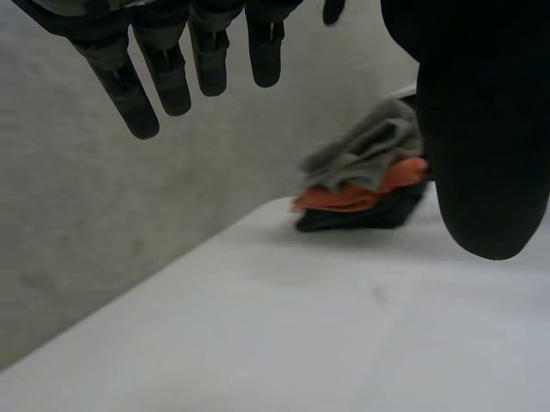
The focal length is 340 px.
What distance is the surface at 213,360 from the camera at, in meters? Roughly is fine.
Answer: 0.39 m or so.
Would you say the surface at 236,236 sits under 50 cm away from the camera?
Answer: No
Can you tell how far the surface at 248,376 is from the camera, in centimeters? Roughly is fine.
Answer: Maybe 35 cm.
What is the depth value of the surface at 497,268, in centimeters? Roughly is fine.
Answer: 39 cm from the camera.
